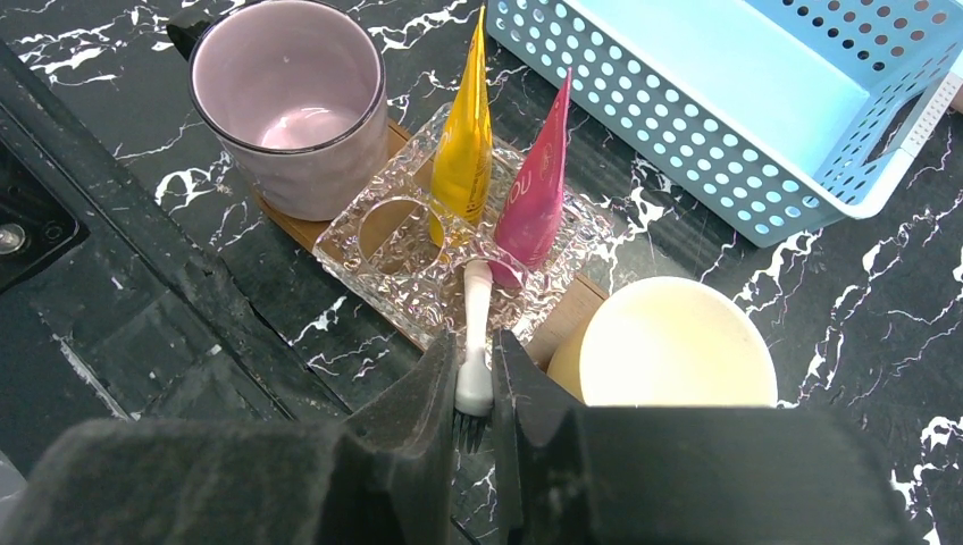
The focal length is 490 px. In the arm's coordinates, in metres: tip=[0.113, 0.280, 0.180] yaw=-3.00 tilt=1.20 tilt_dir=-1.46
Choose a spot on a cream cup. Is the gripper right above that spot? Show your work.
Cream cup: pixel (664, 346)
Where the gripper would land: (476, 340)
Offset right in the picture: about 0.078 m
Offset up in the picture: about 0.006 m
Picture right, in the arm's axes = (cos(yaw), sin(yaw)) = (cos(-3.00), sin(-3.00)) = (-0.990, -0.141)
Picture up, in the arm's axes = (-sin(yaw), cos(yaw)) = (0.141, -0.990)
Move = offset right * picture right + offset up * picture up = 0.078 * (-0.990, -0.141) + 0.006 * (0.141, -0.990) = (-0.076, -0.017) m
Goal = tip + move = (0.113, 0.280) + (-0.076, -0.017) = (0.037, 0.263) m
Distance to move = sqrt((-0.076)^2 + (-0.017)^2) = 0.078 m
Lined up (within 0.02 m)? 0.078 >= 0.02, so no
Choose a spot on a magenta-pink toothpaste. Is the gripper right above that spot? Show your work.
Magenta-pink toothpaste: pixel (534, 187)
Where the gripper would land: (476, 340)
Offset right in the picture: about 0.023 m
Offset up in the picture: about 0.061 m
Picture right, in the arm's axes = (cos(yaw), sin(yaw)) = (cos(-3.00), sin(-3.00)) = (-0.990, -0.141)
Picture up, in the arm's axes = (-sin(yaw), cos(yaw)) = (0.141, -0.990)
Move = offset right * picture right + offset up * picture up = 0.023 * (-0.990, -0.141) + 0.061 * (0.141, -0.990) = (-0.014, -0.064) m
Goal = tip + move = (0.113, 0.280) + (-0.014, -0.064) = (0.099, 0.216) m
Distance to move = sqrt((-0.014)^2 + (-0.064)^2) = 0.066 m
Lined up (within 0.02 m)? 0.066 >= 0.02, so no
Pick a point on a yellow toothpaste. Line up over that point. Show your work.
Yellow toothpaste: pixel (466, 136)
Where the gripper would land: (476, 340)
Offset right in the picture: about -0.002 m
Offset up in the picture: about 0.076 m
Picture right, in the arm's axes = (cos(yaw), sin(yaw)) = (cos(-3.00), sin(-3.00)) = (-0.990, -0.141)
Picture up, in the arm's axes = (-sin(yaw), cos(yaw)) = (0.141, -0.990)
Move = offset right * picture right + offset up * picture up = -0.002 * (-0.990, -0.141) + 0.076 * (0.141, -0.990) = (0.013, -0.075) m
Goal = tip + move = (0.113, 0.280) + (0.013, -0.075) = (0.126, 0.205) m
Distance to move = sqrt(0.013^2 + (-0.075)^2) = 0.076 m
Lined up before moving (within 0.02 m)? 0.076 >= 0.02, so no
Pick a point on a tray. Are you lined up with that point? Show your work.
Tray: pixel (304, 231)
Where the gripper would land: (476, 340)
Offset right in the picture: about -0.093 m
Offset up in the picture: about 0.093 m
Picture right, in the arm's axes = (cos(yaw), sin(yaw)) = (cos(-3.00), sin(-3.00)) = (-0.990, -0.141)
Picture up, in the arm's axes = (-sin(yaw), cos(yaw)) = (0.141, -0.990)
Move = offset right * picture right + offset up * picture up = -0.093 * (-0.990, -0.141) + 0.093 * (0.141, -0.990) = (0.105, -0.079) m
Goal = tip + move = (0.113, 0.280) + (0.105, -0.079) = (0.218, 0.201) m
Distance to move = sqrt(0.105^2 + (-0.079)^2) = 0.131 m
Lined up (within 0.02 m)? 0.131 >= 0.02, so no
